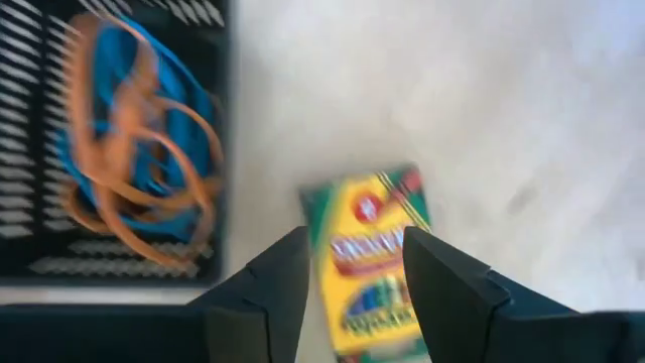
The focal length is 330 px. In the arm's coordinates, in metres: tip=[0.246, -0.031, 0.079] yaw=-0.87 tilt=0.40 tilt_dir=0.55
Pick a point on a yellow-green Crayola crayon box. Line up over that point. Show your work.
Yellow-green Crayola crayon box: pixel (361, 208)
Where the gripper would land: (334, 224)
Error right in the picture: about 0.016 m
Error up in the picture: about 0.009 m
Picture right, in the arm's axes = (cos(yaw), sin(yaw)) = (cos(-0.87), sin(-0.87)) = (0.645, -0.764)
Picture up, in the arm's axes = (-sin(yaw), cos(yaw)) = (0.764, 0.645)
Move = error right * picture right + error up * picture up = 0.016 * (0.645, -0.764) + 0.009 * (0.764, 0.645) = (0.017, -0.006) m
Goal = tip + move = (0.246, -0.031) + (0.017, -0.006) = (0.263, -0.037) m
Length of the move = sqrt(0.017^2 + (-0.006)^2) = 0.018 m
Lined up before the move (within 0.02 m)? 0.018 < 0.02, so yes
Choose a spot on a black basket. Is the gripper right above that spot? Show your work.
Black basket: pixel (54, 253)
Where the gripper would land: (334, 224)
Error right in the picture: about -0.144 m
Error up in the picture: about -0.013 m
Picture right, in the arm's axes = (cos(yaw), sin(yaw)) = (cos(-0.87), sin(-0.87)) = (0.645, -0.764)
Picture up, in the arm's axes = (-sin(yaw), cos(yaw)) = (0.764, 0.645)
Move = error right * picture right + error up * picture up = -0.144 * (0.645, -0.764) + (-0.013) * (0.764, 0.645) = (-0.103, 0.102) m
Goal = tip + move = (0.246, -0.031) + (-0.103, 0.102) = (0.143, 0.071) m
Length of the move = sqrt((-0.103)^2 + 0.102^2) = 0.145 m
Lined up (within 0.02 m)? 0.145 >= 0.02, so no
